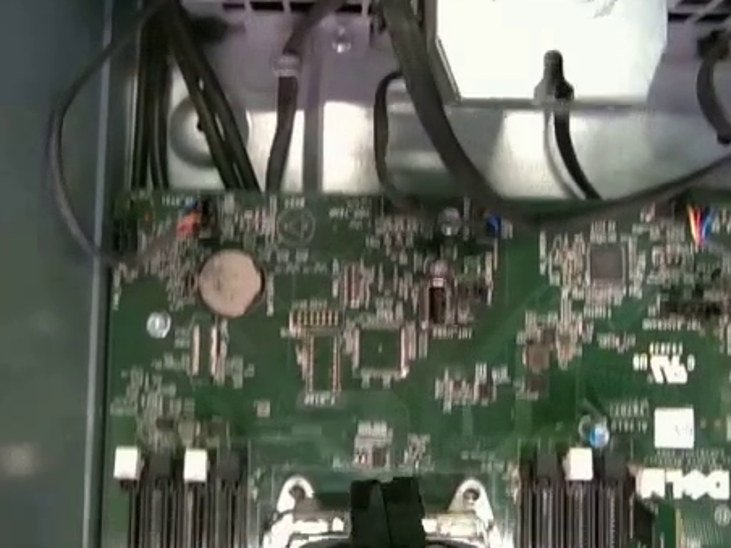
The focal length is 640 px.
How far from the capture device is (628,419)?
0.701 feet

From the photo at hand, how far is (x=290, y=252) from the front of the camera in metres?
0.210

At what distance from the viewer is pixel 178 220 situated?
0.684 ft

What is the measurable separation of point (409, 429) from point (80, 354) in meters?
0.105

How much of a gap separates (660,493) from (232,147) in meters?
0.172

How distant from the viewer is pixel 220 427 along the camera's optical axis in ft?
0.684

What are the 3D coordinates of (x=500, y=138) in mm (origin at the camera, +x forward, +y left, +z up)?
(226, -47, 48)

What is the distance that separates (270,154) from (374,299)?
2.51 inches

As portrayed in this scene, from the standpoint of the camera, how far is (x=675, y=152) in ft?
0.748

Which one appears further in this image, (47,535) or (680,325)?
(680,325)

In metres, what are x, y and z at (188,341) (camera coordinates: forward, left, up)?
(0.209, 0.058, -0.022)

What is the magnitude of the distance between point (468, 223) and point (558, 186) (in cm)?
4.0

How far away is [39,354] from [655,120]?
0.213 metres

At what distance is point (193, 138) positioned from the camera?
0.223 m

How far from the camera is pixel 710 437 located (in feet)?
0.704

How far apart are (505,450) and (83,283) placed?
0.469ft

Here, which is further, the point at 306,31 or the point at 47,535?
the point at 306,31

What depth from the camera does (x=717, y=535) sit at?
214mm

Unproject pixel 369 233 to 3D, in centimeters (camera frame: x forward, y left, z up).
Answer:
(21.1, -0.1, 1.3)

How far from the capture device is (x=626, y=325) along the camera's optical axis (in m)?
0.214
